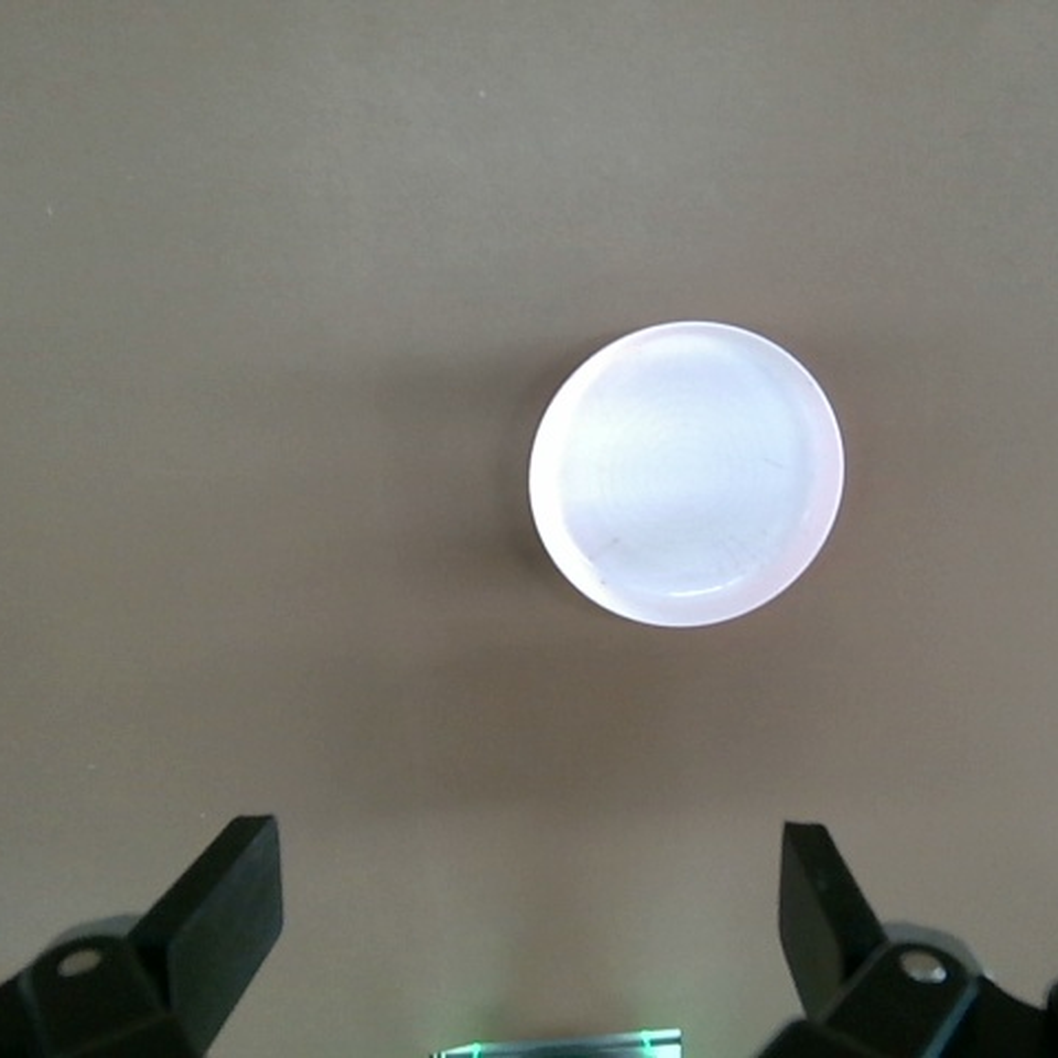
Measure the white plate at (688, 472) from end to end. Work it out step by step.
Physical size ≈ 18.6 cm
Opposite edges: (575, 586), (799, 361)
Size in pixels = sqrt((799 - 575)^2 + (586 - 361)^2) = 317 px
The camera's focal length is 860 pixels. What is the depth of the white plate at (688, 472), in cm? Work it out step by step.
Distance = focal length * physical size / size in pixels = 860 * 18.6 / 317 = 50.5 cm
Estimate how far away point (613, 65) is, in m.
0.445
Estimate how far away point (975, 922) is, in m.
0.634
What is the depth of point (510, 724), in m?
0.566
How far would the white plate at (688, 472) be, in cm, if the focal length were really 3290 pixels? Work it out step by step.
Distance = focal length * physical size / size in pixels = 3290 * 18.6 / 317 = 193.0 cm
